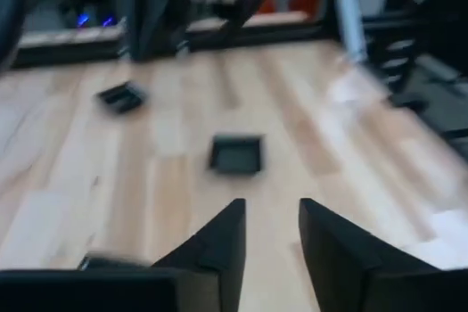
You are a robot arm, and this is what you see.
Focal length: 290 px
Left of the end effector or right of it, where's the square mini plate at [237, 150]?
Confirmed: left.
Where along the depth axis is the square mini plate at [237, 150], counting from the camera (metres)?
The square mini plate at [237, 150] sits about 0.351 m away.
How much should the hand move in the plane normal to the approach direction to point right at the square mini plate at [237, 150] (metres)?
To center the square mini plate at [237, 150] on the tool axis, the gripper moves 0.024 m left and 0.049 m down.
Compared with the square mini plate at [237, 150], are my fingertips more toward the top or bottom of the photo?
The fingertips are nearer the bottom of the photo than the square mini plate at [237, 150].
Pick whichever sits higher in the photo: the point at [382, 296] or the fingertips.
In the photo, the fingertips appear higher than the point at [382, 296].
